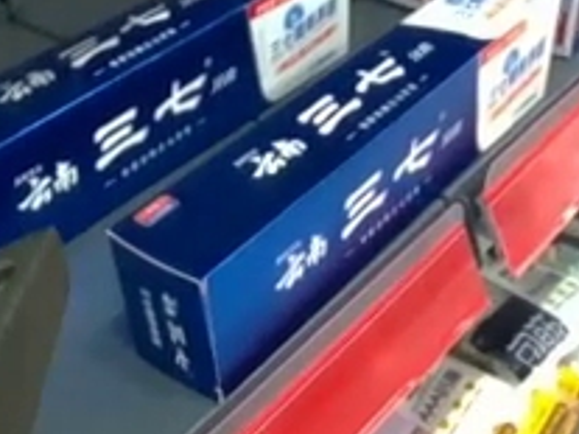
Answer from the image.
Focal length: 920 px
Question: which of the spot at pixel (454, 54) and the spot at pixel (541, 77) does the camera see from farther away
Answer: The spot at pixel (541, 77)

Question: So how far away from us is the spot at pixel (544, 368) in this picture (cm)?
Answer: 73.5 centimetres

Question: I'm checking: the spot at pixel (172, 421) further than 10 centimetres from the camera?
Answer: Yes

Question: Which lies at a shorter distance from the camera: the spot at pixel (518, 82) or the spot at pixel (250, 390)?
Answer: The spot at pixel (250, 390)

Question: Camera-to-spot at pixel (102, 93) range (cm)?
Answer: 36.3 centimetres

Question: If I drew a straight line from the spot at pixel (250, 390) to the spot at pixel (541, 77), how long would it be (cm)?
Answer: 21.3 centimetres

